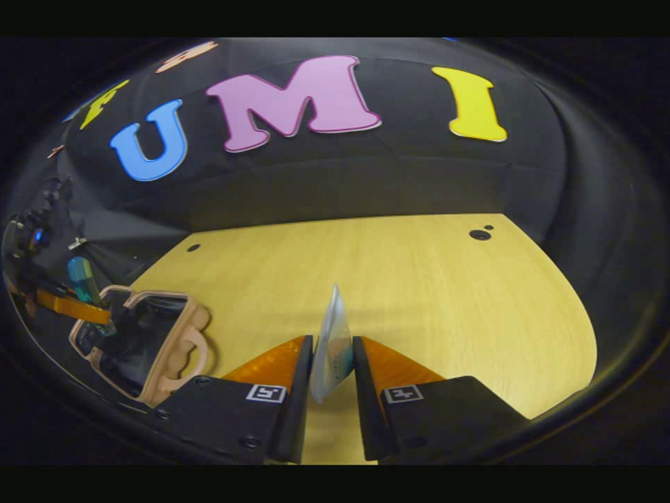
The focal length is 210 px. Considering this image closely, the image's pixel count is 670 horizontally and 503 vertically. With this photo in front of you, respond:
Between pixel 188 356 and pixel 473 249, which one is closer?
pixel 188 356

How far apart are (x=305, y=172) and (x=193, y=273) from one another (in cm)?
44.1

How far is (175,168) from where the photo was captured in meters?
0.462

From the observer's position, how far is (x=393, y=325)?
0.912ft

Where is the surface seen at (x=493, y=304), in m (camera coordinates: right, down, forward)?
(0.269, 0.093, 0.262)

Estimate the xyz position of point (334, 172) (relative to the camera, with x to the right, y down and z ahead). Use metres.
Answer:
(0.000, -0.232, 0.509)

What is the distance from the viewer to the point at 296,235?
56.2 cm

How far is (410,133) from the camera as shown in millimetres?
397

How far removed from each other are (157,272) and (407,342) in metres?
0.818

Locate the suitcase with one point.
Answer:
(146, 343)

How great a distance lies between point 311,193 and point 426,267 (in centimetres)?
37.3

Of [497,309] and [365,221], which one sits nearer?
[497,309]

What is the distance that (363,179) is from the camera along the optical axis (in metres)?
0.518

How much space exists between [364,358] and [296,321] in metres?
0.228

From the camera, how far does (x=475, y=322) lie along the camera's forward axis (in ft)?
0.809

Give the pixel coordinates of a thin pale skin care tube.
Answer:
(331, 346)

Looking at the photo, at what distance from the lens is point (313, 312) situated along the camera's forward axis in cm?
32.6

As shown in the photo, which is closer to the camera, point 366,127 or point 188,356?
point 188,356

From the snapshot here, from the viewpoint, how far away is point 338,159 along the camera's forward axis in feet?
1.570

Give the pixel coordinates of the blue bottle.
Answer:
[79, 276]
